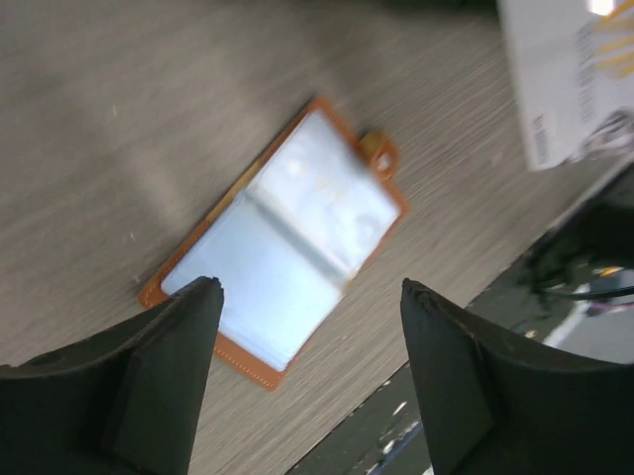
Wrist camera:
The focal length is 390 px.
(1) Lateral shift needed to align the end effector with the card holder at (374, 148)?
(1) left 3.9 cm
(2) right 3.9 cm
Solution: 2
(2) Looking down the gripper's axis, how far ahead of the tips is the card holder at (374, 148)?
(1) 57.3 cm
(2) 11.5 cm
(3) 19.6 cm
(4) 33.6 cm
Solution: 2
